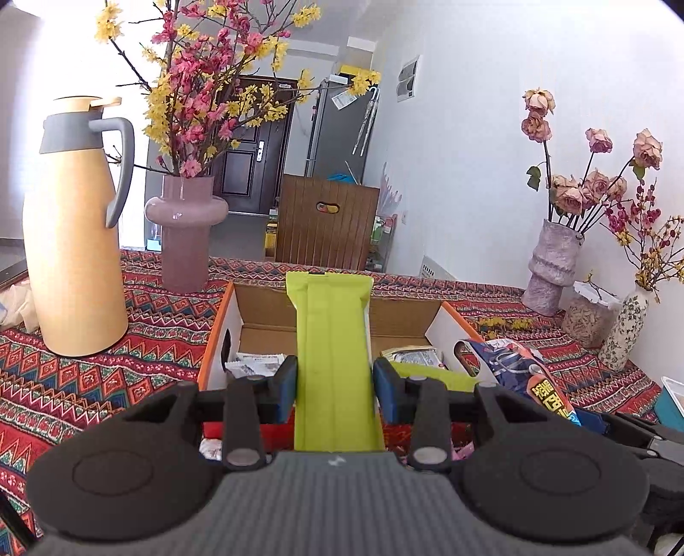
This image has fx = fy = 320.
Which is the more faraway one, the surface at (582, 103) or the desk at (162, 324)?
surface at (582, 103)
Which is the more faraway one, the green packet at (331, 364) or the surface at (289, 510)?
green packet at (331, 364)
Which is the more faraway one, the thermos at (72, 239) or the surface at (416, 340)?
surface at (416, 340)
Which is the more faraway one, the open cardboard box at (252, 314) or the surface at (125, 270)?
surface at (125, 270)
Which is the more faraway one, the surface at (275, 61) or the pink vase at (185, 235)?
pink vase at (185, 235)
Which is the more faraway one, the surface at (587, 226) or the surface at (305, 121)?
surface at (305, 121)
